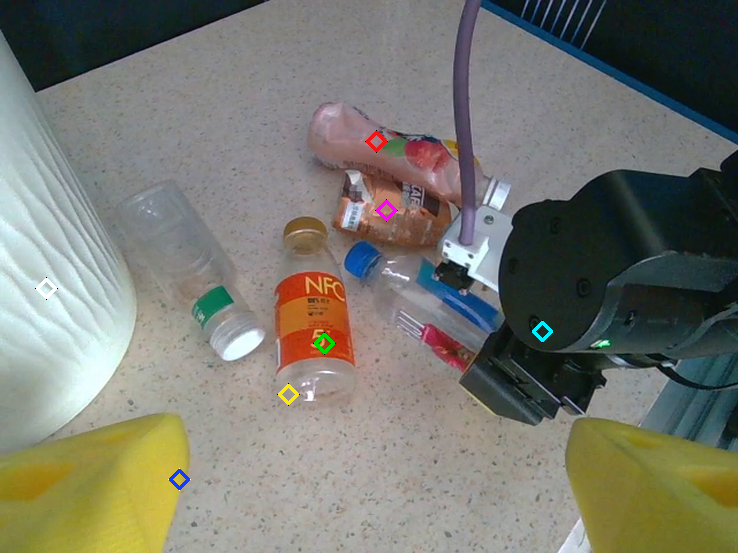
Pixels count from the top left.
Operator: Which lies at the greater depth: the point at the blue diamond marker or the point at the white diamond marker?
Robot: The point at the white diamond marker.
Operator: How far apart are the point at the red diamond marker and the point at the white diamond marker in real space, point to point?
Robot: About 296 millimetres.
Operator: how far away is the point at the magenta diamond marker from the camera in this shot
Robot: About 396 millimetres.
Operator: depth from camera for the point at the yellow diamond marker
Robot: About 320 millimetres.
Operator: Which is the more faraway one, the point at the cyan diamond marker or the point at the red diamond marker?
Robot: The point at the red diamond marker.
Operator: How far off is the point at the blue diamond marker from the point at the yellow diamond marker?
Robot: About 233 millimetres.
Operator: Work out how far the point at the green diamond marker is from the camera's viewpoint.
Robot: About 313 millimetres.
